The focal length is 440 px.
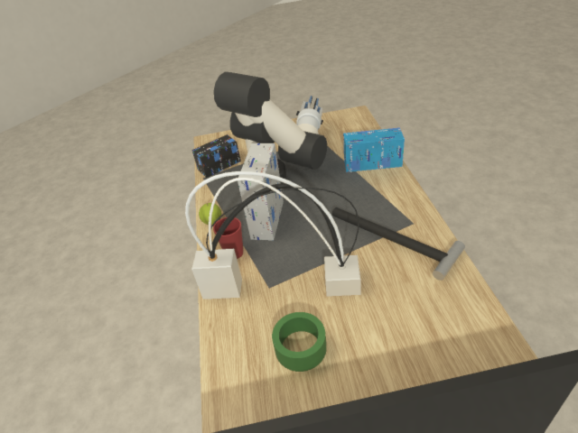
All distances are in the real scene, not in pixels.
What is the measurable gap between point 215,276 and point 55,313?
54.93 inches

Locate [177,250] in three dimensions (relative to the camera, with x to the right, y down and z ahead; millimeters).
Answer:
(-555, 168, 2198)

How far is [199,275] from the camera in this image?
94.1 centimetres

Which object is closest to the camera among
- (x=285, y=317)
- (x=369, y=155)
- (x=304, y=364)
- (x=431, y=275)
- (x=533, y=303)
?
(x=304, y=364)

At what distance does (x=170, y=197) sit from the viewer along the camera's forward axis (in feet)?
8.315

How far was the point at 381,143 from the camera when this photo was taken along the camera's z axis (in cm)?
123.5

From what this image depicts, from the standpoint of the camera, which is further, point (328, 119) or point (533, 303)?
point (533, 303)

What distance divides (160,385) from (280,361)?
1.001 metres

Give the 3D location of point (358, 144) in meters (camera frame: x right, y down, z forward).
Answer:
(0.193, -0.201, 1.235)

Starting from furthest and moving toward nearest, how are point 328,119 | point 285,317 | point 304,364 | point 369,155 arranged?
1. point 328,119
2. point 369,155
3. point 285,317
4. point 304,364

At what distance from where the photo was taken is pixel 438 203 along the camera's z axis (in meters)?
2.256

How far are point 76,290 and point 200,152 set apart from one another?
1170 mm

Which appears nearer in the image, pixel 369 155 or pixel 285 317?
pixel 285 317

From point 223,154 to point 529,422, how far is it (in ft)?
3.306

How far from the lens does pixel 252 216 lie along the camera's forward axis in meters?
1.068

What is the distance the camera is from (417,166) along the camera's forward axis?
250.7 cm

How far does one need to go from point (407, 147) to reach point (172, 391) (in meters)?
1.870

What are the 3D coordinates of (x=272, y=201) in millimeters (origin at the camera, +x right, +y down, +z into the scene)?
(-41, -37, 1086)

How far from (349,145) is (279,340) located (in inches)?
24.28

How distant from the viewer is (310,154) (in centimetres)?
119.0

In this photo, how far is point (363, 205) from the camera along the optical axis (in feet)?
3.871

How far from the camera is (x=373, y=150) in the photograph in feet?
4.094

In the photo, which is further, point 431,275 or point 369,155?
point 369,155
